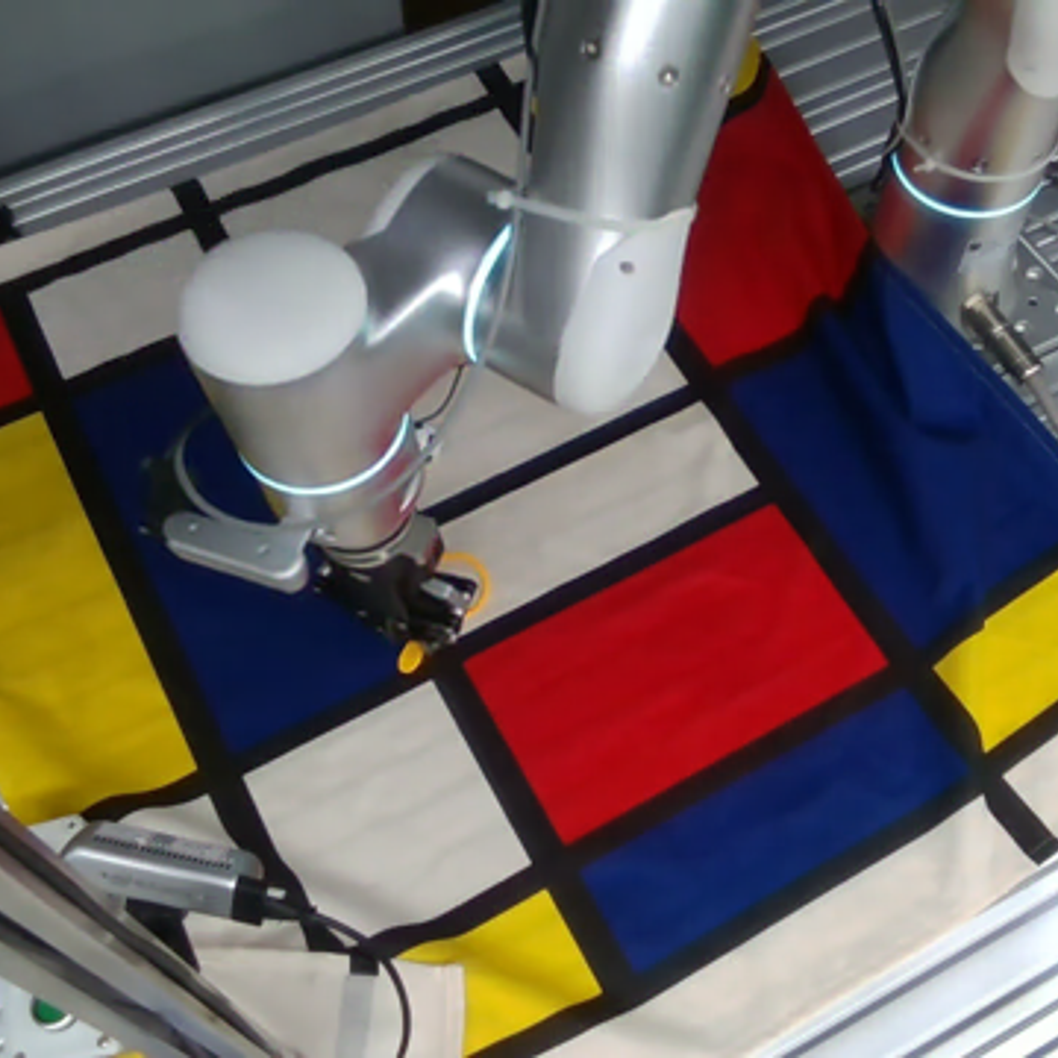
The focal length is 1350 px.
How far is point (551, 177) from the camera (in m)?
0.680
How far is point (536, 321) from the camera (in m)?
0.705
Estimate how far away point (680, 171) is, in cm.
67.3
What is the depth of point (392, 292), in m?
0.687
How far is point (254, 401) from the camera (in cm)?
67.9
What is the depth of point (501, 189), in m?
0.736
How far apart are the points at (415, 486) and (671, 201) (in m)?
0.255
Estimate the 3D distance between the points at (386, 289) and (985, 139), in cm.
53.4
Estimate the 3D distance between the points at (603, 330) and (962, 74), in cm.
44.4
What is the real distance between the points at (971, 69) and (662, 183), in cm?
40.9
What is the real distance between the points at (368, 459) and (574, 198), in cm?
19.1
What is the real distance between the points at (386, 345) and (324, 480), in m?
0.096
